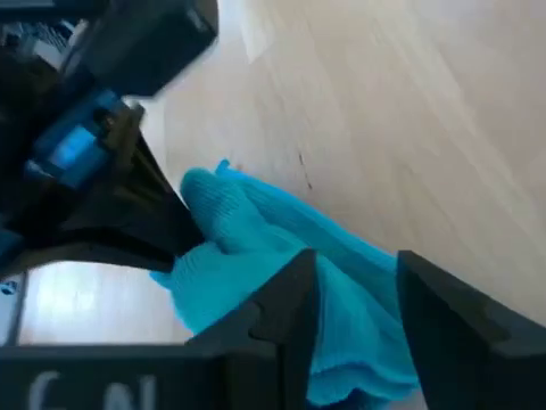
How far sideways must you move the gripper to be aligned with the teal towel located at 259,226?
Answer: 42 millimeters to the left
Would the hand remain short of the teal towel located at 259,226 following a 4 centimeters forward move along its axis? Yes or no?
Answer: Yes
